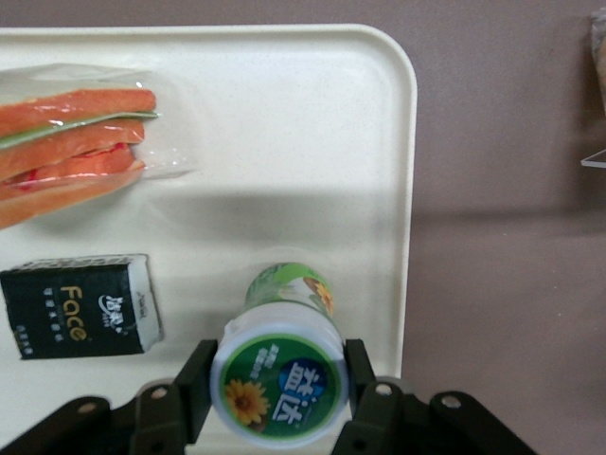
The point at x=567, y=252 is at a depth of 213 millimetres.
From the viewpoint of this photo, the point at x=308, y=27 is 184 millimetres away.
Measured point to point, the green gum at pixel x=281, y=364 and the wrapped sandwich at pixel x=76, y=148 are 131 millimetres apart.
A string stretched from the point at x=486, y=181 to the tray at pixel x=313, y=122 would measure 103 millimetres.
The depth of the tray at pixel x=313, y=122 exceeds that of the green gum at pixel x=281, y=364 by 70 millimetres.
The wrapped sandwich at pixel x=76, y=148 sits 163 millimetres from the camera.
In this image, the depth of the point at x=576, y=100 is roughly 194 millimetres.
